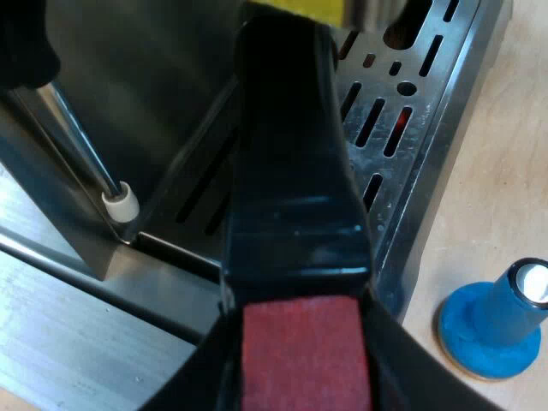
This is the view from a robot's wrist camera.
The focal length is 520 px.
The camera is separated from the handle at <291, 171> by 9.6 cm.
When the blue tamper at <497, 321> and the surface at <286, 171> are compared by camera distance, the farther is the blue tamper at <497, 321>.
The surface at <334, 294> appears at a camera distance of 8.6 cm.
The image puts the surface at <163, 44> at a depth of 22.6 cm.
Of the surface at <451, 271> and the surface at <158, 32>, the one nearer the lens is the surface at <158, 32>.
The depth at the surface at <425, 184> is 26.6 cm.
The distance between the lens and the surface at <405, 83> is 29.8 cm.
